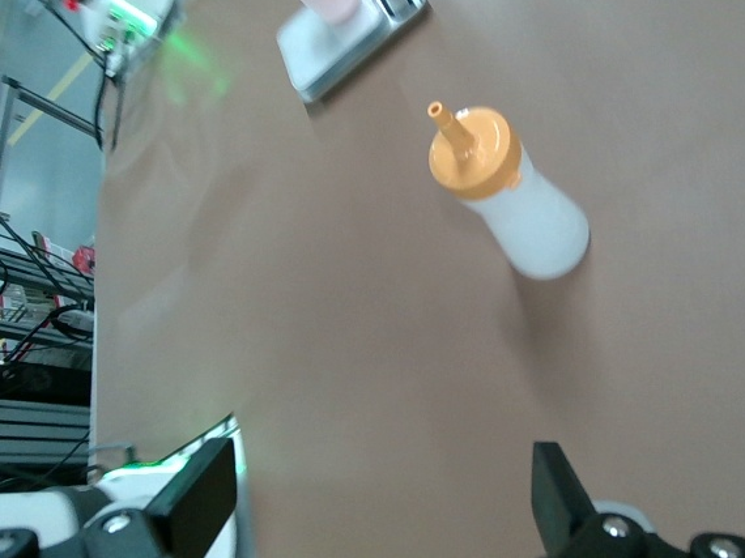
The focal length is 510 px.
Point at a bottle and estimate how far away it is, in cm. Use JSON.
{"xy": [480, 161], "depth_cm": 28.4}
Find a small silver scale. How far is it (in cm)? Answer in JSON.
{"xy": [320, 52], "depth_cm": 63.0}
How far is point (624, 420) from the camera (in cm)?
34.7
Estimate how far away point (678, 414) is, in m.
0.331
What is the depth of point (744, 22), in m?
0.397
